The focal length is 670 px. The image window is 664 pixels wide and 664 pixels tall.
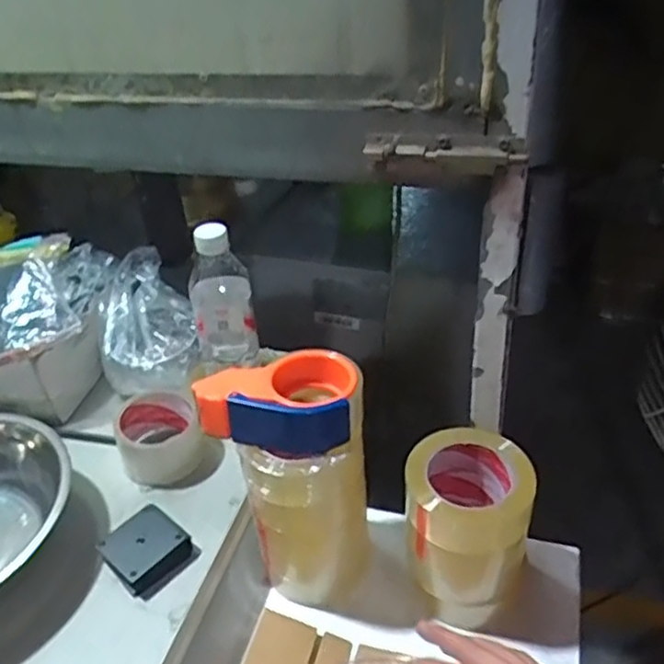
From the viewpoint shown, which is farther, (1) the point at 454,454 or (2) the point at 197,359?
(2) the point at 197,359

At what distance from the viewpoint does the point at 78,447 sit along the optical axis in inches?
29.36

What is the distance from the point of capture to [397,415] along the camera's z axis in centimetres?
109.4

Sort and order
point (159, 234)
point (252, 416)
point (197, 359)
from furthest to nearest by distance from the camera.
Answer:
point (159, 234) → point (197, 359) → point (252, 416)

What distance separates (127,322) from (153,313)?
41mm

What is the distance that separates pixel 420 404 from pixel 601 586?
1.852ft

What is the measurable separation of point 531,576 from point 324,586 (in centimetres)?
22.5

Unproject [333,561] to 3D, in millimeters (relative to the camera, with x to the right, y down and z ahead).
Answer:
(1, 222, 645)

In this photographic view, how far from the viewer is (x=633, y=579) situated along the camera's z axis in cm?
125.2

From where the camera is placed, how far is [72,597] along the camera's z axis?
26.50 inches

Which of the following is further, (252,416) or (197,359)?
(197,359)

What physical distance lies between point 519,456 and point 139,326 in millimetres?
467

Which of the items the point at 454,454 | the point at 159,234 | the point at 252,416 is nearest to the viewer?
the point at 252,416

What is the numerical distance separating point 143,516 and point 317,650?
21.1 cm

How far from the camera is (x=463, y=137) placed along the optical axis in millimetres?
634

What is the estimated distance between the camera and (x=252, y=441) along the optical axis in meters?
0.587

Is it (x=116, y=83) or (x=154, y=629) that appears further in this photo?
(x=116, y=83)

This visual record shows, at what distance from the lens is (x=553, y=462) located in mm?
1362

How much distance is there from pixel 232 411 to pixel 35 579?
291 millimetres

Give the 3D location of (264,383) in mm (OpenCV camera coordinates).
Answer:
(-60, 45, 587)

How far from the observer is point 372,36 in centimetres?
61.4

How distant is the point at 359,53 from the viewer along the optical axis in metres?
0.633

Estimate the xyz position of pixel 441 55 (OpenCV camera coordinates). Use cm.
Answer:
(10.1, -25.4, 61.1)
